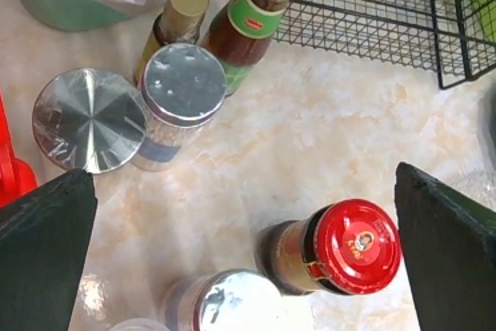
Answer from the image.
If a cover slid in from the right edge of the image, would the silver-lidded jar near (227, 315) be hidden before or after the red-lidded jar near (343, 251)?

After.

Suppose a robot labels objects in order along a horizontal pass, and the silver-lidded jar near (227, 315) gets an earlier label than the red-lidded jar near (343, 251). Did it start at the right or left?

Left.

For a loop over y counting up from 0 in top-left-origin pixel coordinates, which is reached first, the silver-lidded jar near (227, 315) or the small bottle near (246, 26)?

The small bottle.

